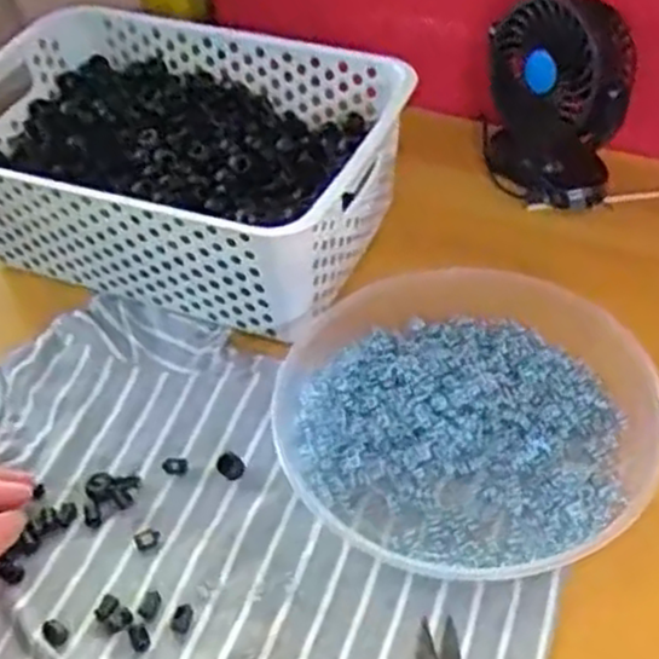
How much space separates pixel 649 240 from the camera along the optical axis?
0.703 m

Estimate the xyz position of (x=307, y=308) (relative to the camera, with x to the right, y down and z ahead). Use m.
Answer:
(-0.014, -0.013, 0.601)

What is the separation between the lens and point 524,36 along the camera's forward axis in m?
0.680

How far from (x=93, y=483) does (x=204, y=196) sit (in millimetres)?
221

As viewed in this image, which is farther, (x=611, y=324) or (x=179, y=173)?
(x=179, y=173)

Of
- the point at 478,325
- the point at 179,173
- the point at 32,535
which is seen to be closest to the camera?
the point at 32,535

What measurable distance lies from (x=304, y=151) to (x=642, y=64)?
434 mm

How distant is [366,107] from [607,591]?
39.2 cm

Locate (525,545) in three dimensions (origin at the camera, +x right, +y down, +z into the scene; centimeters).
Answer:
(11.0, 12.1, 49.4)

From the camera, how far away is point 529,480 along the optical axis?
0.520 meters

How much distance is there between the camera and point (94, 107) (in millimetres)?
727

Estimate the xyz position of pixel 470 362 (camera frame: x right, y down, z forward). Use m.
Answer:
(0.091, 0.021, 0.578)

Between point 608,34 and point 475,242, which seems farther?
point 475,242

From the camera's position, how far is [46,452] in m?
0.577

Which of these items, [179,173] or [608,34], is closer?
[608,34]

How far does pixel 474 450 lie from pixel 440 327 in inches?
4.00

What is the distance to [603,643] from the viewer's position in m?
0.463

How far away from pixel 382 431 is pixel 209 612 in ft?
0.486

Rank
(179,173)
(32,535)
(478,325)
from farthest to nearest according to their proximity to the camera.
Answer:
(179,173) > (478,325) > (32,535)

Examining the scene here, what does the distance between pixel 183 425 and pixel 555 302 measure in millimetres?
255

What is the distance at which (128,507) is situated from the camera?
542 millimetres

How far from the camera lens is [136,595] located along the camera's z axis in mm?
498

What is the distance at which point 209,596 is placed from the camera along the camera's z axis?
496mm
